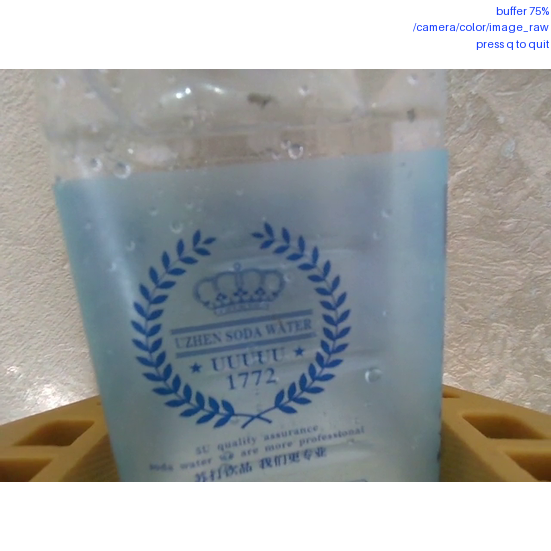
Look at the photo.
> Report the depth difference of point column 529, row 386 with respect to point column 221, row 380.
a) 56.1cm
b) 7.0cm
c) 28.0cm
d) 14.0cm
b) 7.0cm
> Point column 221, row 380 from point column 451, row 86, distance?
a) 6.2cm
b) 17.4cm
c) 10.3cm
c) 10.3cm
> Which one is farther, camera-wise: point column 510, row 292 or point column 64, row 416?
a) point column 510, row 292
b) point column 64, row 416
a) point column 510, row 292
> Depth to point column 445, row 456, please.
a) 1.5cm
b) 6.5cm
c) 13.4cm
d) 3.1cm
b) 6.5cm
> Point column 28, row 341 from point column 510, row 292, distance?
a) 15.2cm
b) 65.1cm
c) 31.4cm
a) 15.2cm
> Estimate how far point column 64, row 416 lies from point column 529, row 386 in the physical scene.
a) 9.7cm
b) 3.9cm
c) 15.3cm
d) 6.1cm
c) 15.3cm
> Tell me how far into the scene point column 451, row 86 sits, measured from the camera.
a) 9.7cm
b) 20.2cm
a) 9.7cm
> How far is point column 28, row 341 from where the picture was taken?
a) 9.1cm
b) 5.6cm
a) 9.1cm
